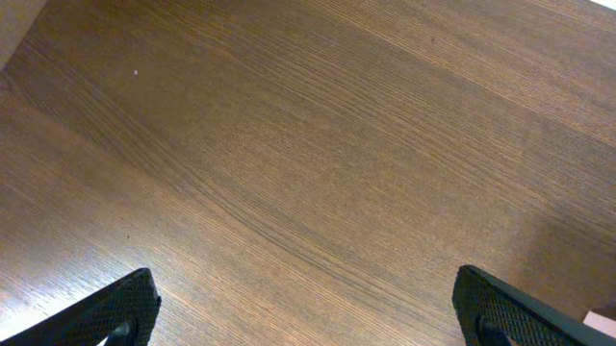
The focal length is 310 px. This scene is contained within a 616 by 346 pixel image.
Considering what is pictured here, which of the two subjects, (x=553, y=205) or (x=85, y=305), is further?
(x=553, y=205)

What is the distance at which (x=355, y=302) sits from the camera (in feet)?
1.086

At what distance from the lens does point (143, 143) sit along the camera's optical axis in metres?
0.374

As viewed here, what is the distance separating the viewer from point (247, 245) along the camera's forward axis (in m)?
0.348

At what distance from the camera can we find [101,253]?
1.181 ft

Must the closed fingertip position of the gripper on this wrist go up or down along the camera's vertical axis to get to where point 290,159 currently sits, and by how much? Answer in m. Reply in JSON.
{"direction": "up", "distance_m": 0.051}

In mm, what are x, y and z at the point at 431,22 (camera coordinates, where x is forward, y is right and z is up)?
(373, 147, 182)

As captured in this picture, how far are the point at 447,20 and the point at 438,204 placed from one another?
22.1cm

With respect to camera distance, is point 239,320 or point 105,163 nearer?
point 239,320

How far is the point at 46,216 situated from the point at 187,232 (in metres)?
0.178

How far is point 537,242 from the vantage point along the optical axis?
32.7 centimetres

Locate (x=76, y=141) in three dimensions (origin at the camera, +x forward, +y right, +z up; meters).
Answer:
(0.382, -0.288, 0.040)

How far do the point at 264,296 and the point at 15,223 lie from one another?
315mm

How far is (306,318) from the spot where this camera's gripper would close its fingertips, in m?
0.266

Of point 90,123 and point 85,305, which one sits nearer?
point 85,305

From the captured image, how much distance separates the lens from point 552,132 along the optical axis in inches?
13.50

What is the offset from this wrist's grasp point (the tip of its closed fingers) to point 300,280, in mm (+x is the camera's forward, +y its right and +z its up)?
(243, -9, -81)

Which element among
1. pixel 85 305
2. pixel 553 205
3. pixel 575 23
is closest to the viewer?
pixel 85 305

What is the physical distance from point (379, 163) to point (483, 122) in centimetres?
12.6

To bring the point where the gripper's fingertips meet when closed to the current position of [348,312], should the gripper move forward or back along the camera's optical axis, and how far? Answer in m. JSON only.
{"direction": "forward", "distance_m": 0.235}

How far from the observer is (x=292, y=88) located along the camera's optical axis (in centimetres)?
37.1

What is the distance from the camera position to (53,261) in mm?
363

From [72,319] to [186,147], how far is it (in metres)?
0.327

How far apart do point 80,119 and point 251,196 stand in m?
0.241

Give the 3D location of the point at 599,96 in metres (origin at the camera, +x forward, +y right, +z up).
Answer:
(0.345, 0.323, 0.087)

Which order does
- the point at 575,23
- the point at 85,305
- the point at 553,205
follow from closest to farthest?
the point at 85,305, the point at 553,205, the point at 575,23

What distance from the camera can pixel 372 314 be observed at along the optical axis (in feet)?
1.076
